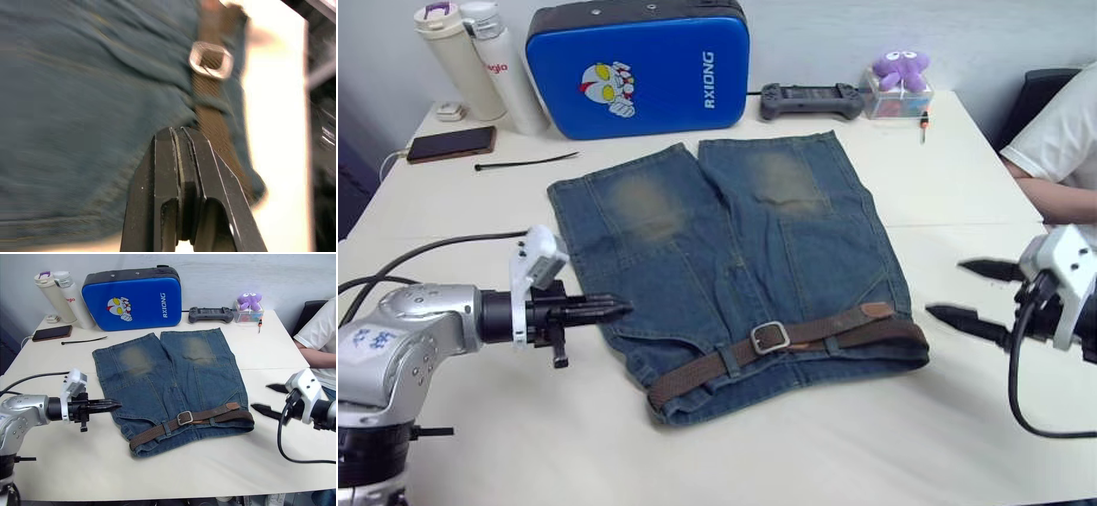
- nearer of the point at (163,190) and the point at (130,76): the point at (163,190)
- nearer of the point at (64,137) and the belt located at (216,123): the point at (64,137)
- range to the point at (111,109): 191 millimetres
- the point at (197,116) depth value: 206 millimetres
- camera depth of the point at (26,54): 190 millimetres
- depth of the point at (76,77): 195 millimetres
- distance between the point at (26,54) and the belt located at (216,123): 193 millimetres
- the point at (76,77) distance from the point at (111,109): 47 millimetres
